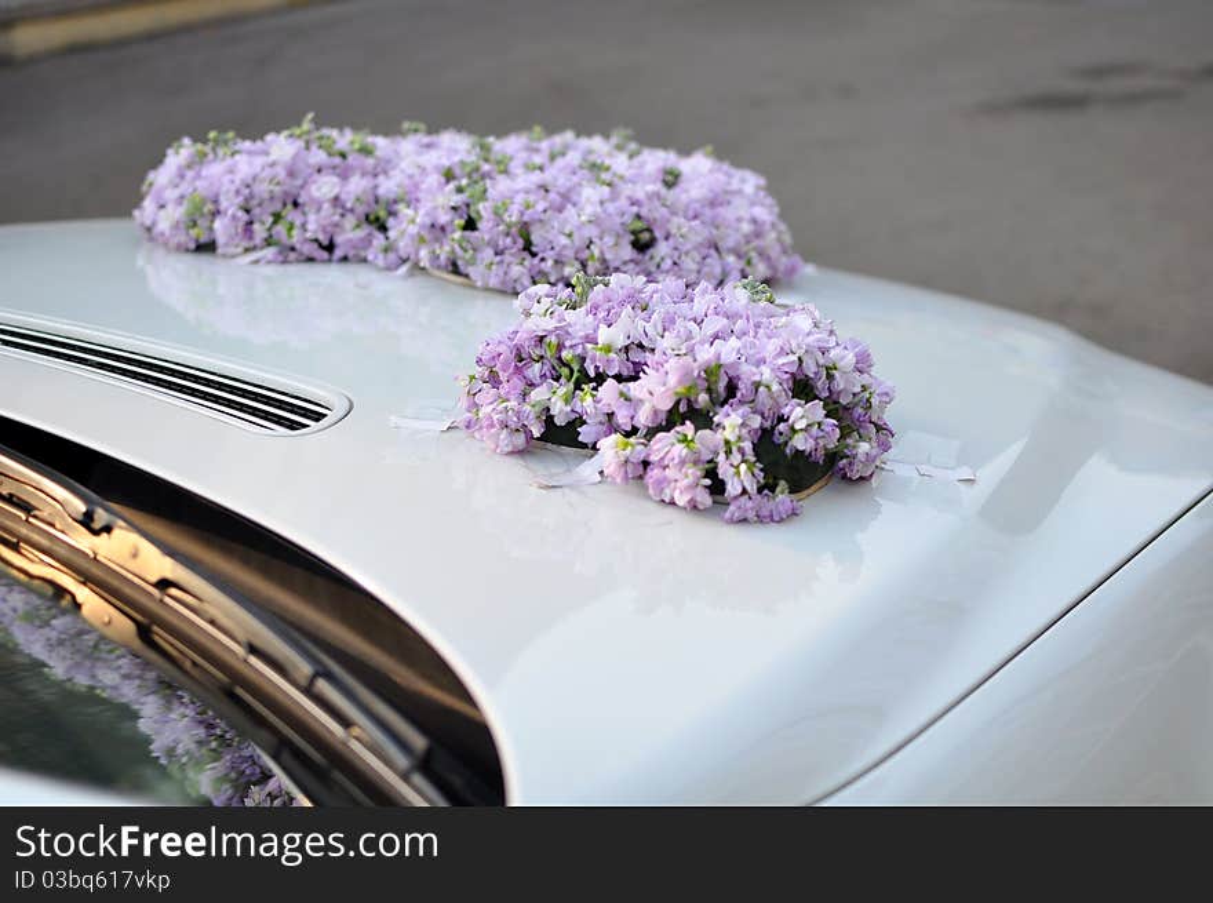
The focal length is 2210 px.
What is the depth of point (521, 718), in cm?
143.2
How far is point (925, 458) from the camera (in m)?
1.744
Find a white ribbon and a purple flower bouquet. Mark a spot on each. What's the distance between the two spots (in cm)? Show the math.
White ribbon: at (575, 474), depth ≈ 169.4 cm
Purple flower bouquet: at (472, 206), depth ≈ 232.0 cm
Offset across the image ≈ 29.9 cm
Depth offset = 232.0 − 169.4 = 62.6 cm
Straight-line distance = √(offset across the image² + depth offset²) = √(29.9² + 62.6²) = 69.4 cm
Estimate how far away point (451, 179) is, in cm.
243.6
